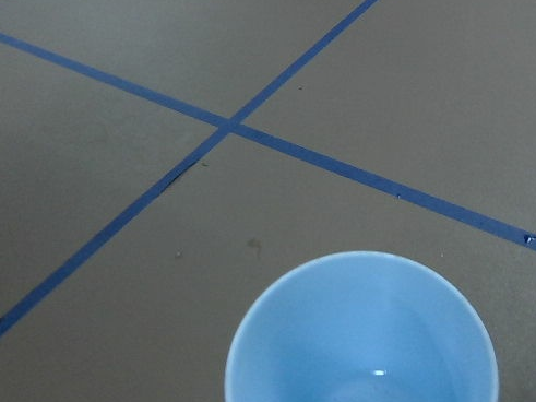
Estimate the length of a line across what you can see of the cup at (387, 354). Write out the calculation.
Actual size ≈ 8.0 cm
Opposite edges: (228, 354), (493, 354)
Size in pixels = 493 - 228 = 265 px
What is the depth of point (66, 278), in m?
0.279
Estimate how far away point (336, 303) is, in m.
0.186
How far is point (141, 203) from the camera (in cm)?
31.1
